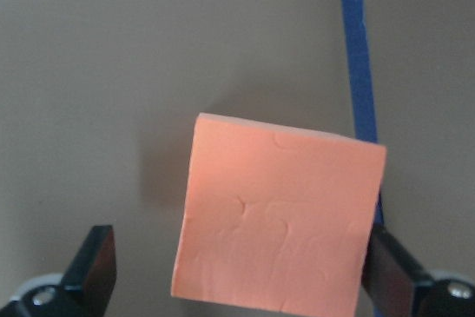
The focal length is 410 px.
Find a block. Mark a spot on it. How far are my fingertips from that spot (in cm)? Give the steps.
Where the fingertips would meet: pixel (236, 236), depth ~ 15.9 cm
Block: pixel (278, 227), depth ~ 13.1 cm
Ahead = object depth - fingertip depth = 13.1 - 15.9 = -2.8 cm
Right of the fingertips ~ 1.2 cm
Down from the fingertips ~ -1.0 cm
Distance = sqrt(ahead**2 + right**2 + down**2) = sqrt((-2.8)**2 + 1.2**2 + (-1.0)**2) = 3.2 cm
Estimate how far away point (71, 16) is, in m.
0.186
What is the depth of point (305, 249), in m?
0.132
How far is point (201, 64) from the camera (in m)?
0.187
